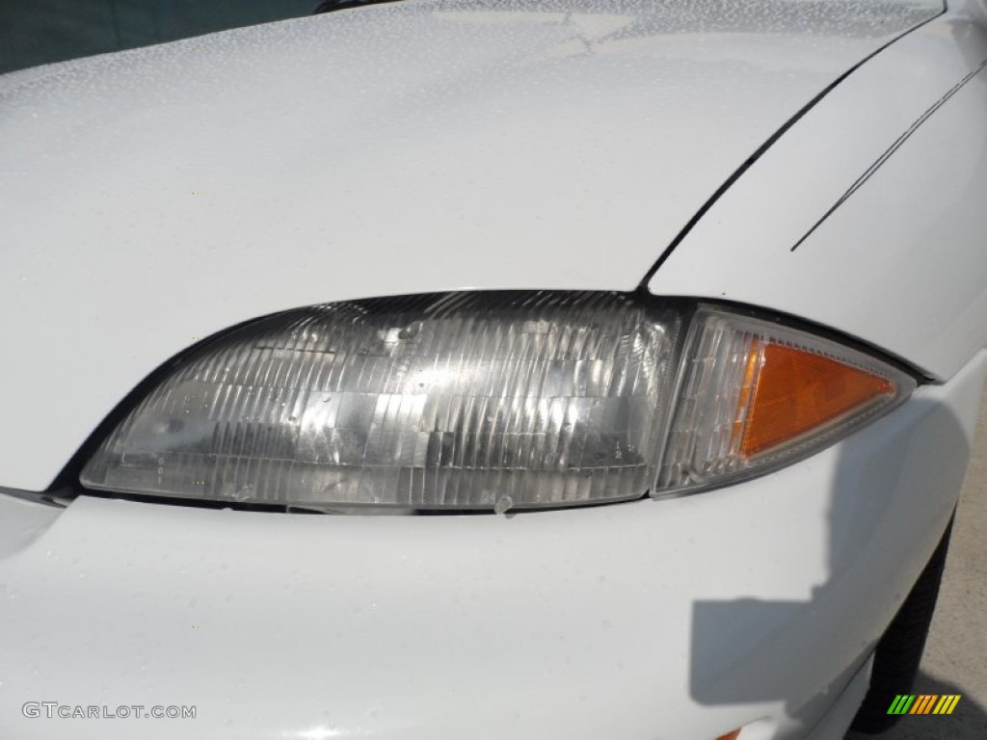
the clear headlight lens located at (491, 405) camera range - 40 inches.
